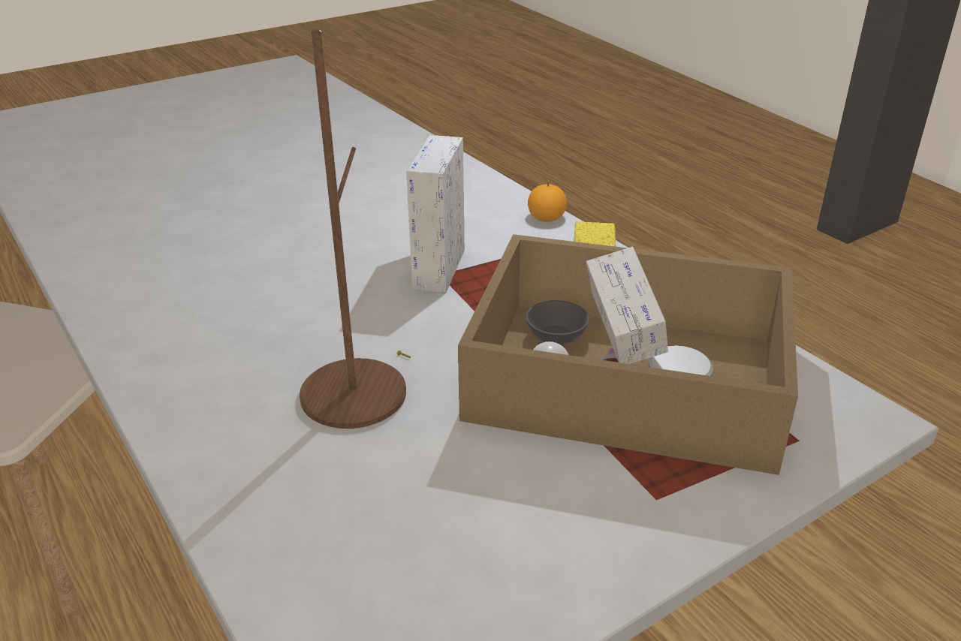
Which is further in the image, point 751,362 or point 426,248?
point 426,248

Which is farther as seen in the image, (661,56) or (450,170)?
(661,56)

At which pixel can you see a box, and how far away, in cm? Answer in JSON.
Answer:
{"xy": [628, 306], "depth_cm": 114.0}

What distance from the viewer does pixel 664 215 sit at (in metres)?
3.364

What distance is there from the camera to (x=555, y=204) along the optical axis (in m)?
1.595

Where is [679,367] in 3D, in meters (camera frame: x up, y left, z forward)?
(-0.062, -0.264, 1.192)

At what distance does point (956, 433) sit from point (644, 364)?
1473 millimetres

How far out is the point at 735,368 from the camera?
4.114 feet

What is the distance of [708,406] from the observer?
105.1cm

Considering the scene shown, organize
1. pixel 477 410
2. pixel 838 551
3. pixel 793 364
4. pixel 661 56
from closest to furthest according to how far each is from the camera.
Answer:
pixel 793 364
pixel 477 410
pixel 838 551
pixel 661 56

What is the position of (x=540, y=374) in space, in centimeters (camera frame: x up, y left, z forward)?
(-6.6, -7.3, 109.0)

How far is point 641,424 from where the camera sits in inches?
42.94

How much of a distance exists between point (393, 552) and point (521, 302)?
519 millimetres

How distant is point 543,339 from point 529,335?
4.3cm

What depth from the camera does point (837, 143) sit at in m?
3.074

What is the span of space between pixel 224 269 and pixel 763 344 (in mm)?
869

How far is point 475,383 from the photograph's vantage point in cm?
112.3

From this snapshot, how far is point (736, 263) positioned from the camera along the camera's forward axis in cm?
126.6
